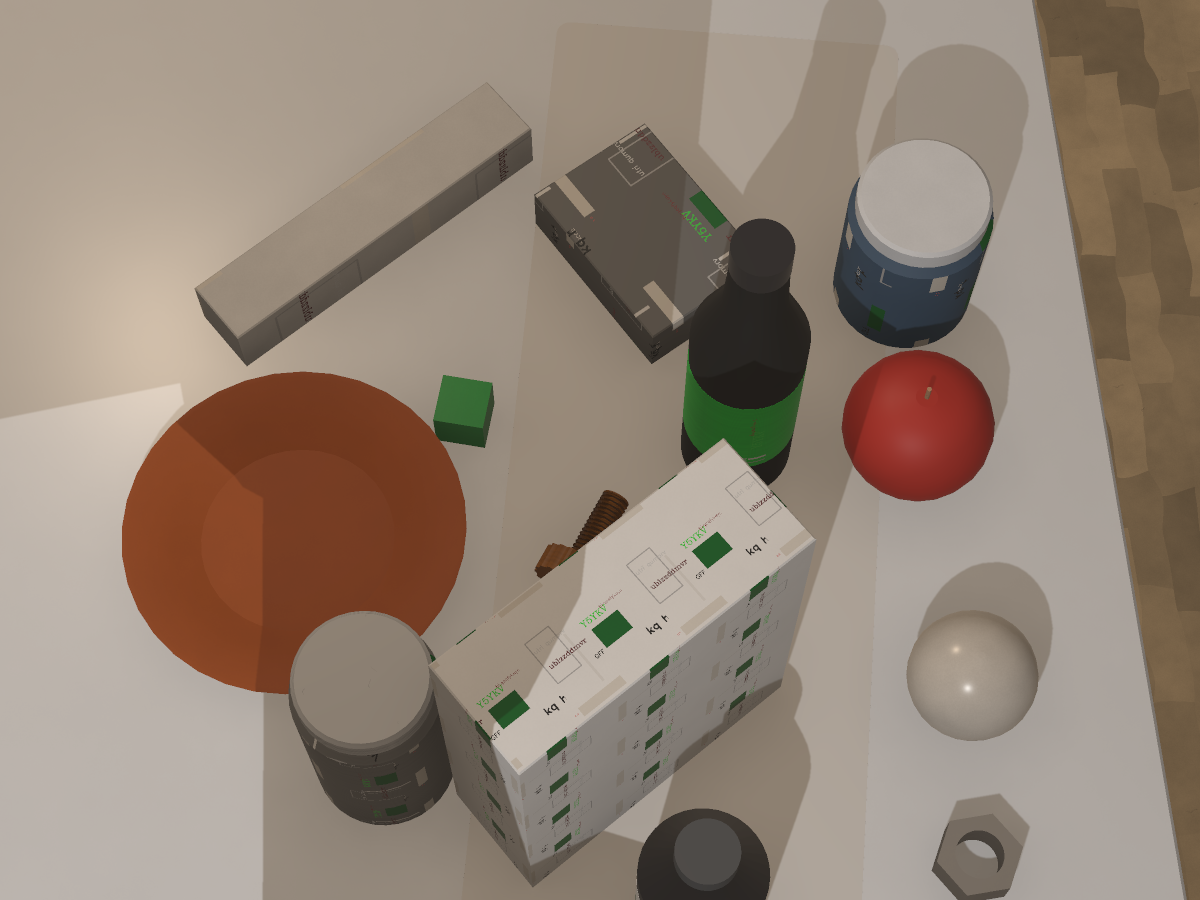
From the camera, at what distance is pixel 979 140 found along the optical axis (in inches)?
53.31

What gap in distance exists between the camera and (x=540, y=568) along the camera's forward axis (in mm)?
1223

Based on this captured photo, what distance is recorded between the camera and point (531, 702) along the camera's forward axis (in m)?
0.993

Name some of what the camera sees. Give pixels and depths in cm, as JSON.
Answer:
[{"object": "block", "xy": [464, 411], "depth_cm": 125.8}, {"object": "box", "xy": [365, 223], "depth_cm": 129.1}]

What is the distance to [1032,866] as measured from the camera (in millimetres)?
1189

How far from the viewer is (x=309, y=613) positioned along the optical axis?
4.060ft

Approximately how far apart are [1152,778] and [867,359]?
0.903 ft

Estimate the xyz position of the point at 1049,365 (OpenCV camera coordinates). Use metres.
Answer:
(0.250, -0.047, 1.298)

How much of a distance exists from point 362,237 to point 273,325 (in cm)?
6.9

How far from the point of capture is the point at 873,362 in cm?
129.9

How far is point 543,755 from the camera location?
98.5cm

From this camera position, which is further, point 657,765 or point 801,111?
point 801,111

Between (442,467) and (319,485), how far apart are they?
0.069 metres

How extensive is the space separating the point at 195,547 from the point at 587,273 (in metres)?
0.263

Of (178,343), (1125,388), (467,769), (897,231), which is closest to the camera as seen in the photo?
(467,769)

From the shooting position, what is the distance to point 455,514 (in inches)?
48.96

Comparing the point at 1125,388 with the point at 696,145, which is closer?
the point at 696,145

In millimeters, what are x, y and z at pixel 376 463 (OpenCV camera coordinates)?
(-121, 7, 1268)
